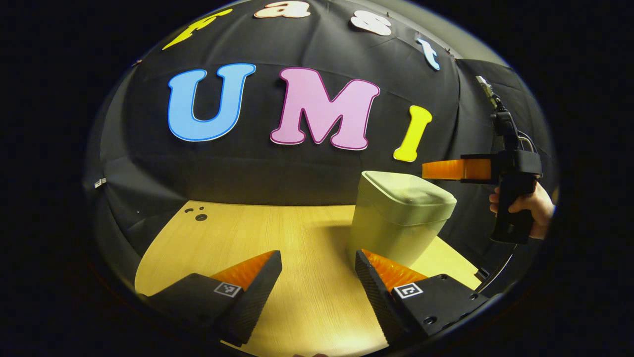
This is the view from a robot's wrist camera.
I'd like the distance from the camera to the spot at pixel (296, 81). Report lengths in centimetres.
39.9cm
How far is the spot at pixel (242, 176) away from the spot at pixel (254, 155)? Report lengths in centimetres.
10.3cm
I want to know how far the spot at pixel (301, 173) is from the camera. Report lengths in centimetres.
58.2cm
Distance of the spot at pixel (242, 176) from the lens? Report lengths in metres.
0.537m
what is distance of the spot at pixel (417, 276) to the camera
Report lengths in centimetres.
7.8cm
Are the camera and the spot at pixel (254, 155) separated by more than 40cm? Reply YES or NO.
YES
